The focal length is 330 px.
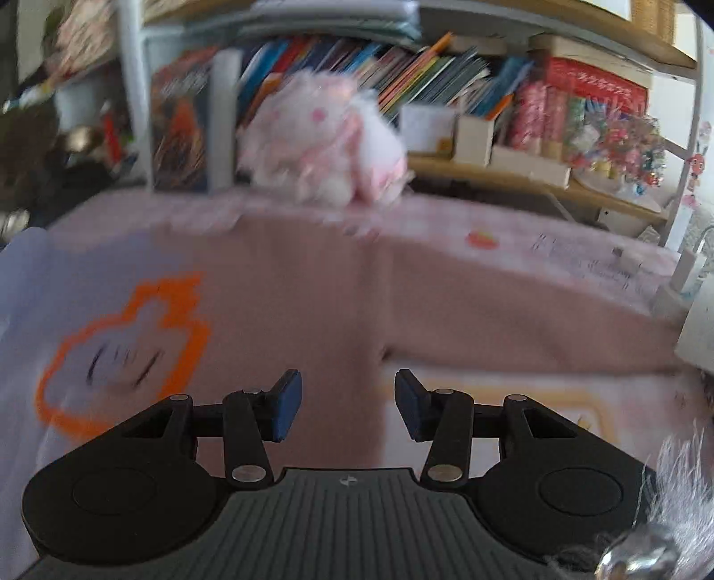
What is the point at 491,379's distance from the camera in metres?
0.200

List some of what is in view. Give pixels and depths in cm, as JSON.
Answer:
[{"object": "pink-covered table", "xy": [558, 250], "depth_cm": 32.7}]

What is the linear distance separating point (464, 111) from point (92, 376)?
0.549 meters

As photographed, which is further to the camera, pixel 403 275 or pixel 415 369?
pixel 403 275

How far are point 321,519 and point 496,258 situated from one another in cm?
32.2

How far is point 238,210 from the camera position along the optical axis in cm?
40.7

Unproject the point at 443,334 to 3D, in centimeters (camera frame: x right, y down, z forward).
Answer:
(7.0, 2.7, 23.4)

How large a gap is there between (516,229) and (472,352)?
222mm

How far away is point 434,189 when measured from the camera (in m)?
0.466

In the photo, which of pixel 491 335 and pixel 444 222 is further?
pixel 444 222

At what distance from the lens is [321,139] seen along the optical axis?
1.174 ft

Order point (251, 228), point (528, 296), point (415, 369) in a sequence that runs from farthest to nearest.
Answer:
point (251, 228), point (528, 296), point (415, 369)

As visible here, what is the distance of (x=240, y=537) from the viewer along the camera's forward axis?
3.7cm

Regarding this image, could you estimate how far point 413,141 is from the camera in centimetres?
45.2

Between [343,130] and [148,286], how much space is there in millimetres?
268

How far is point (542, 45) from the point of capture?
33.9cm

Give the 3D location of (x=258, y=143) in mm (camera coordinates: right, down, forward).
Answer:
(-123, -214, 417)

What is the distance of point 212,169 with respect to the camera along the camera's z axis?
17.01 inches
